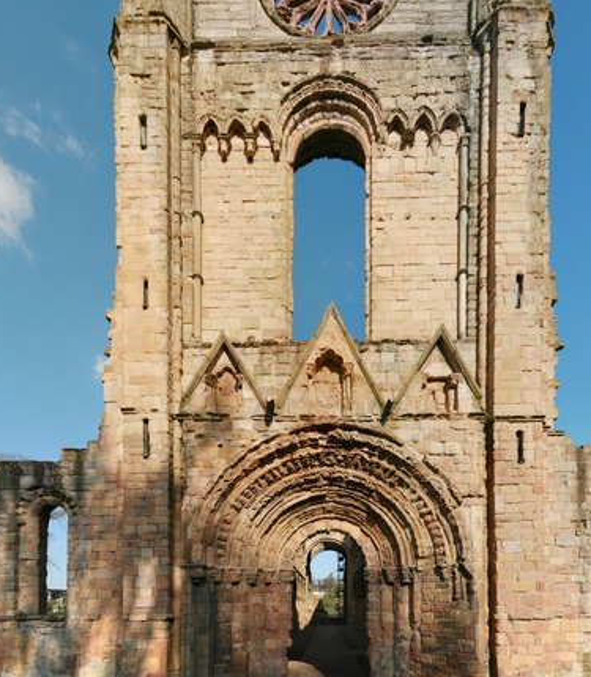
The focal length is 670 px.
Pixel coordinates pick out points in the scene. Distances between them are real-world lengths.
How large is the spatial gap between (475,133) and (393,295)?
11.4 ft

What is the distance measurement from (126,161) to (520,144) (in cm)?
717

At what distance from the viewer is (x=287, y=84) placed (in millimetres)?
12748

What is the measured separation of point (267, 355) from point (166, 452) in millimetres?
2405

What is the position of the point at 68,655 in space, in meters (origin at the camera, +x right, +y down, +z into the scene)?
(-3.90, 5.40, 12.41)

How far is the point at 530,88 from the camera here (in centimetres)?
1170

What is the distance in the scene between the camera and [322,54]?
1271 centimetres

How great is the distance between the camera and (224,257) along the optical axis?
42.1ft

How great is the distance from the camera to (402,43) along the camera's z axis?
41.2 ft

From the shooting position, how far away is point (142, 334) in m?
11.8

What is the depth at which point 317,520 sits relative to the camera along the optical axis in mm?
12758

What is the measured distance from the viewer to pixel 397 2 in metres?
12.7

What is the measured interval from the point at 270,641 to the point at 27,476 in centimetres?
526

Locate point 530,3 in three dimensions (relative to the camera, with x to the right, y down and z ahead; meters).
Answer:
(4.33, -6.17, 11.70)

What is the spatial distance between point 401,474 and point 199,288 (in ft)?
16.3

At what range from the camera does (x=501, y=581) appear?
1133cm

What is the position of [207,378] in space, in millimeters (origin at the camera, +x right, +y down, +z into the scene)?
(-1566, 682, 12189)

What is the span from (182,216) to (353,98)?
13.4 ft
